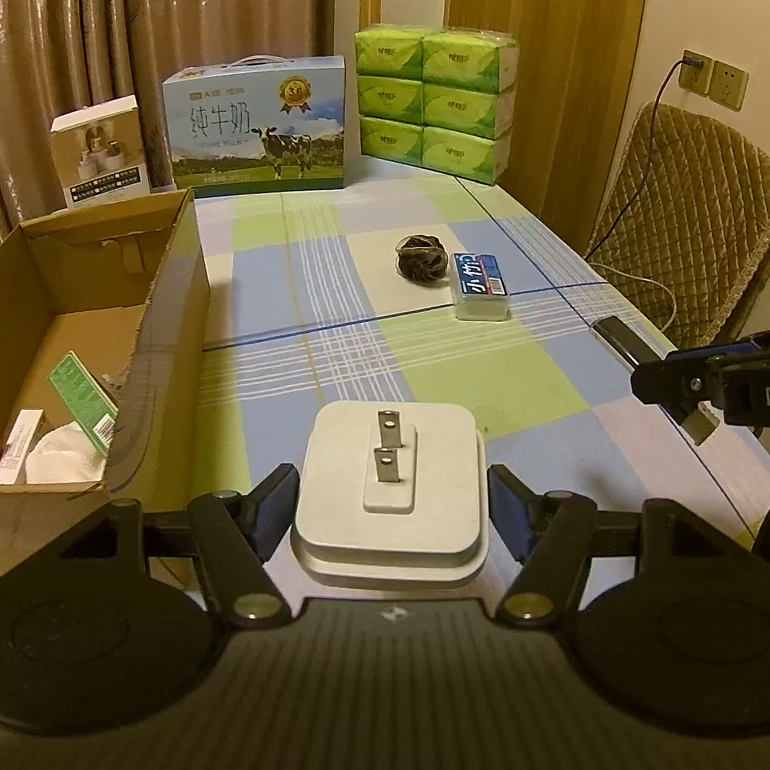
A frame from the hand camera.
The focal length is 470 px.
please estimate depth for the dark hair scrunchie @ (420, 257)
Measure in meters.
0.489 meters
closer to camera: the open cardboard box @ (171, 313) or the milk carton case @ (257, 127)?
the open cardboard box
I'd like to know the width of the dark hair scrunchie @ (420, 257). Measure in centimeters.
5.7 centimeters
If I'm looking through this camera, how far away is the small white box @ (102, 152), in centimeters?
51.1 centimeters
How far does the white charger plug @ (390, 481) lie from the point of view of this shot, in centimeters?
12.7 centimeters
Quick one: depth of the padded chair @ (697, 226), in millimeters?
759 millimeters
